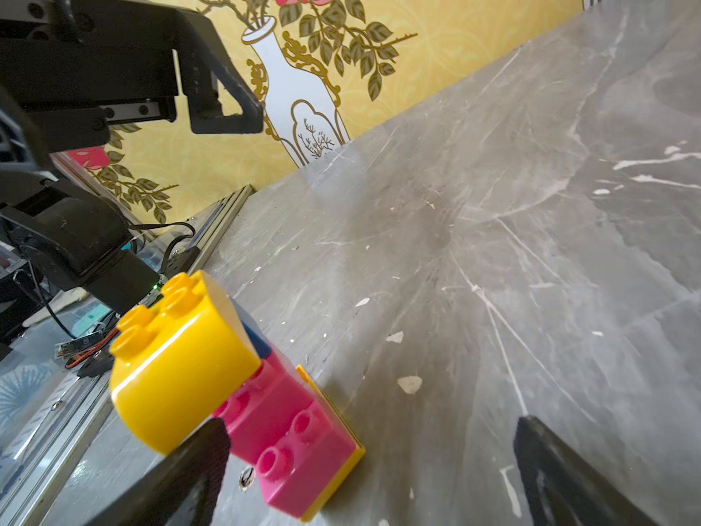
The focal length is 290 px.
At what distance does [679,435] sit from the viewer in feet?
0.27

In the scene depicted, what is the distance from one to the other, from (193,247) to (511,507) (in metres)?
0.46

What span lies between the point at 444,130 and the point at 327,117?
307 millimetres

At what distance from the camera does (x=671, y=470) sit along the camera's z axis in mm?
79

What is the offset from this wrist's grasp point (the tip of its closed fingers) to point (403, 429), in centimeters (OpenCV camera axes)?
(1.7, 1.6, 3.1)

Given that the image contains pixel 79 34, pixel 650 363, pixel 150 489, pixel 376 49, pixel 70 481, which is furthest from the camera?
pixel 376 49

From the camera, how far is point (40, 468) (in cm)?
24.9

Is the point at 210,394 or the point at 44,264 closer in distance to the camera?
the point at 210,394

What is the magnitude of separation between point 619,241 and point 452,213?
0.10m

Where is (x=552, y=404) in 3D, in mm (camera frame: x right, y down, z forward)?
(74, 49, 105)

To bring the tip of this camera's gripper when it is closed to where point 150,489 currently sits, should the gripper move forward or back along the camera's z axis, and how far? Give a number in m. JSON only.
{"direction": "back", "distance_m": 0.026}

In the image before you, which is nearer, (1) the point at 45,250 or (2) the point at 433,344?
(2) the point at 433,344

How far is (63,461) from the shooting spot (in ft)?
0.78

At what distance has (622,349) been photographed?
0.10 metres

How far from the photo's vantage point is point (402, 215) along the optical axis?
0.24 meters

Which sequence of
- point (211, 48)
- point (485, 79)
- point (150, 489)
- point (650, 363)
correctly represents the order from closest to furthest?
point (150, 489) → point (650, 363) → point (211, 48) → point (485, 79)

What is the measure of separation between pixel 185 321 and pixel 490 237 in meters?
0.16

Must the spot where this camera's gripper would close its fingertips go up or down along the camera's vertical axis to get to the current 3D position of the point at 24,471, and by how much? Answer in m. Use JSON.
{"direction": "down", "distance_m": 0.109}

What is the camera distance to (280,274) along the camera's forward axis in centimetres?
27.7

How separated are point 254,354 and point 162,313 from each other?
0.117 feet

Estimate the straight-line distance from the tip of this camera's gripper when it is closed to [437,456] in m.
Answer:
0.04

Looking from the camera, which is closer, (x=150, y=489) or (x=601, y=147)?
(x=150, y=489)

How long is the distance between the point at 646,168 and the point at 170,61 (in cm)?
27.5

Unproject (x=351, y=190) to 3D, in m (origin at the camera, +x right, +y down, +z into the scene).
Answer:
(0.003, -0.074, 0.330)

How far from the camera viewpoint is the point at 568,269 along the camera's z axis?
0.451ft

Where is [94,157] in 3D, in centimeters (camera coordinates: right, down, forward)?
(-52.7, -20.4, 64.4)

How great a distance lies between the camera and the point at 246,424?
0.10 meters
